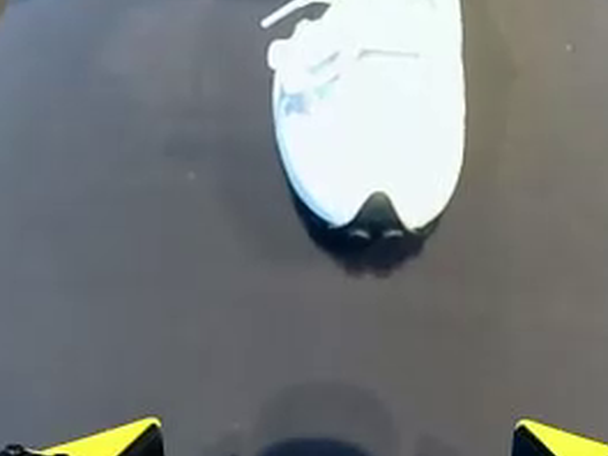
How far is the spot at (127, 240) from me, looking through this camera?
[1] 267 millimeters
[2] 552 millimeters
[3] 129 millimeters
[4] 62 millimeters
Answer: [1] 267 millimeters
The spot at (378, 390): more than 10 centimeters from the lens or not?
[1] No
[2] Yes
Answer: [2] Yes
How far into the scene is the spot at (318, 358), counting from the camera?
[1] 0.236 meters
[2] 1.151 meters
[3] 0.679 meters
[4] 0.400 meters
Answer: [1] 0.236 meters
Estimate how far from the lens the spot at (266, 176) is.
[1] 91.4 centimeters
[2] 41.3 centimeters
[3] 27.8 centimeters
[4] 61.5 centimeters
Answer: [3] 27.8 centimeters
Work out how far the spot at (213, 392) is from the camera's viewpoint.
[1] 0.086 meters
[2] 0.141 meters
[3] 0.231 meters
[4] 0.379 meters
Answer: [3] 0.231 meters
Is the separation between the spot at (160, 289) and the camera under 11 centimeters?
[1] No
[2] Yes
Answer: [1] No
